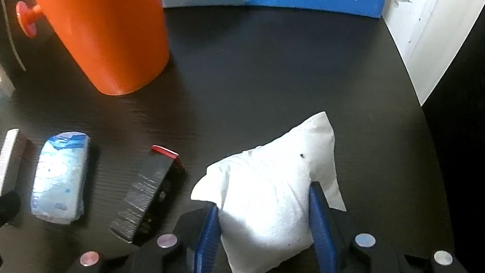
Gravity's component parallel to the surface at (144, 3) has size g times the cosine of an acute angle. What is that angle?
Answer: 6°
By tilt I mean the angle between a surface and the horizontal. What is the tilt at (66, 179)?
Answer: 1°
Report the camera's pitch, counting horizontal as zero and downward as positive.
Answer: 59°
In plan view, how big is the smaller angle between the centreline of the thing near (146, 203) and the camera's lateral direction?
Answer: 67°
